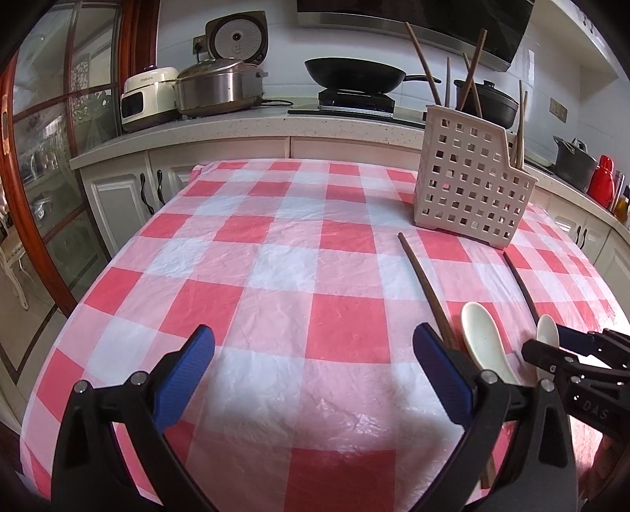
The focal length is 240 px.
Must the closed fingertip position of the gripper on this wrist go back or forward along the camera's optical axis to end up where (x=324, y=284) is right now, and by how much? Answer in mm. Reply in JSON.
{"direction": "forward", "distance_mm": 67}

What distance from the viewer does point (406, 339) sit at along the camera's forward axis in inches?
6.14

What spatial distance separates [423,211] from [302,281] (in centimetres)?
17.4

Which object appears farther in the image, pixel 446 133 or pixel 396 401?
pixel 446 133

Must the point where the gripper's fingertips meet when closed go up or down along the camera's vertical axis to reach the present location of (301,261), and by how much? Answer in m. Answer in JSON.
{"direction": "up", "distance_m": 0.033}

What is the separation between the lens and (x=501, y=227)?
9.22 inches

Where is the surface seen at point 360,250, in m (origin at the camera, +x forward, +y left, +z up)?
(0.235, -0.045, 0.009)

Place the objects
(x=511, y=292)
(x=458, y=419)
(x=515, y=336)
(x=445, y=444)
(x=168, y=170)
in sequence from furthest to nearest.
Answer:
(x=168, y=170), (x=511, y=292), (x=515, y=336), (x=445, y=444), (x=458, y=419)

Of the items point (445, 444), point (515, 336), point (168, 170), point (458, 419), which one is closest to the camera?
point (458, 419)

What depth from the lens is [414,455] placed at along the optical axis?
0.09 m

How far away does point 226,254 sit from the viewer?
8.80 inches

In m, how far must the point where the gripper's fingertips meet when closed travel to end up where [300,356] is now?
0.03

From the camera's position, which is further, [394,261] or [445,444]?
[394,261]

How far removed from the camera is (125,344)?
0.446 ft

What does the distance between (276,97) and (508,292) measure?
104.6cm

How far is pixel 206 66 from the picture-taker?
49.2 centimetres

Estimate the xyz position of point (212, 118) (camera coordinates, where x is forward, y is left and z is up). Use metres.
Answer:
(0.504, 0.257, 0.357)

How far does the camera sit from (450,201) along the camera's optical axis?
244mm

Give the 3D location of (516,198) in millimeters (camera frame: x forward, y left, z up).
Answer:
(205, -237, 72)

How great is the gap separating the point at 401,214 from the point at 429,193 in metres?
0.06

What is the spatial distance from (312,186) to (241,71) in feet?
1.79

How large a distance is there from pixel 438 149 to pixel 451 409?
9.49 inches

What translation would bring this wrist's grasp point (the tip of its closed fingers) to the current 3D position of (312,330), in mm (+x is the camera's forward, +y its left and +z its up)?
(32, 1, -14)

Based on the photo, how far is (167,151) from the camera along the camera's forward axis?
0.47 metres

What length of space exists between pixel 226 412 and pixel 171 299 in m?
0.11

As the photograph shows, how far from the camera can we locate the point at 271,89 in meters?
0.84

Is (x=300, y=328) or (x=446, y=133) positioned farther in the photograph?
(x=446, y=133)
